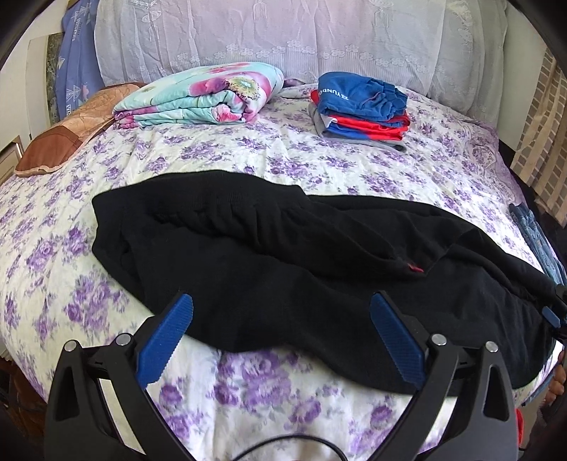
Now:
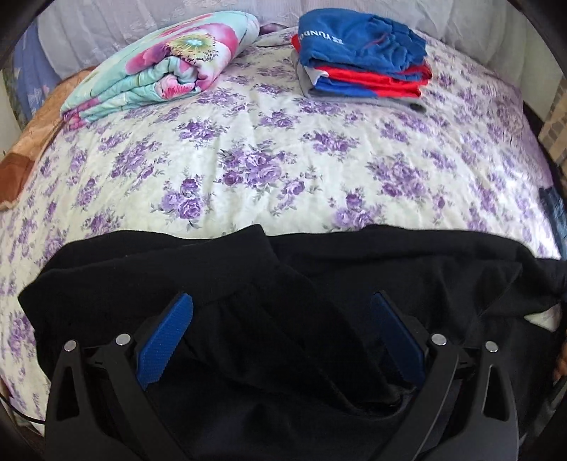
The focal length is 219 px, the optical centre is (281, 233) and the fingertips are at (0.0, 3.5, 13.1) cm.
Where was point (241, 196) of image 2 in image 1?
[283, 180]
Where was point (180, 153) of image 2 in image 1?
[240, 152]
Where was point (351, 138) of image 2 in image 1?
[350, 161]
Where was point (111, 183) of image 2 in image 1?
[182, 161]
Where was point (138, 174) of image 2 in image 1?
[209, 158]
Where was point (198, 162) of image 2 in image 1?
[253, 159]
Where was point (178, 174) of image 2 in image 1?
[241, 162]
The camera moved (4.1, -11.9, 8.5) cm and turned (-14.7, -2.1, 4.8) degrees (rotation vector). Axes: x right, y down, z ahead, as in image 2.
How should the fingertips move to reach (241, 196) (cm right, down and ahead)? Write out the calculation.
Same point in image 1: (283, 180)
Lens distortion: small
Without the rotation = (283, 180) rotated by (14.7, 2.1, -4.8) degrees = (284, 115)
Disparity in y = 115 − 196 = -81 px
Pixels from centre = 115 − 233 = -118 px
Depth = (focal length × move down − pixels from centre × move ahead) ÷ disparity = (219 × (-11.9) − (-118) × 8.5) ÷ (-81) = (-2606.1 − (-1003)) ÷ (-81) = -1603.1 ÷ (-81) = 19.8 cm
Right of the camera = (x − centre x) × depth ÷ focal length = (241 − 281) × 19.8 ÷ 219 = -3.6 cm
Down from the camera = (y − centre y) × depth ÷ focal length = (196 − 233) × 19.8 ÷ 219 = -3.3 cm
Offset = (right, down, depth) − fingertips = (-3.6, -3.3, 19.8) − (0.0, 3.5, 13.1) = (-3.6, -6.8, 6.7) cm
If I closed now, would that point be between the fingertips? no
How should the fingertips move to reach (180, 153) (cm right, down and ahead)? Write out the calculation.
Same point in image 1: (240, 152)
Lens distortion: large, but it mostly cancels out here
Without the rotation = (240, 152) rotated by (14.7, 2.1, -4.8) degrees = (233, 85)
Disparity in y = 85 − 153 = -68 px
Pixels from centre = 85 − 233 = -148 px
Depth = (focal length × move down − pixels from centre × move ahead) ÷ disparity = (219 × (-11.9) − (-148) × 8.5) ÷ (-68) = (-2606.1 − (-1258)) ÷ (-68) = -1348.1 ÷ (-68) = 19.8 cm
Right of the camera ≈ -10.4 cm
Down from the camera ≈ -8.4 cm
Offset = (right, down, depth) − fingertips = (-10.4, -8.4, 19.8) − (0.0, 3.5, 13.1) = (-10.4, -11.9, 6.7) cm
If I closed now, would that point be between the fingertips? no
